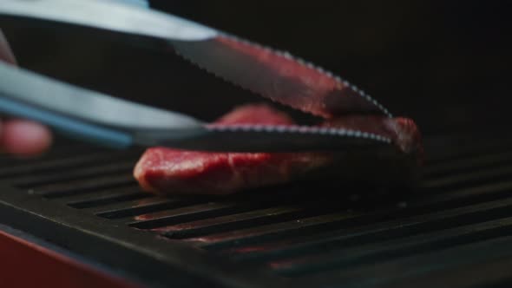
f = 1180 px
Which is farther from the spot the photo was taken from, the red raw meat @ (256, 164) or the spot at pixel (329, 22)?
Looks like the spot at pixel (329, 22).
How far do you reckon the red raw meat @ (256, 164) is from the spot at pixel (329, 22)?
Close to 9.6 in.
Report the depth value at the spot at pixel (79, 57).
It's roughly 28.5 in from the lens.
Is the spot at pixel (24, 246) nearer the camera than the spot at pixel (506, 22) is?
yes
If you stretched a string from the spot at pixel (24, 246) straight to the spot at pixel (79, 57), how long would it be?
Around 11.8 in, point to point.
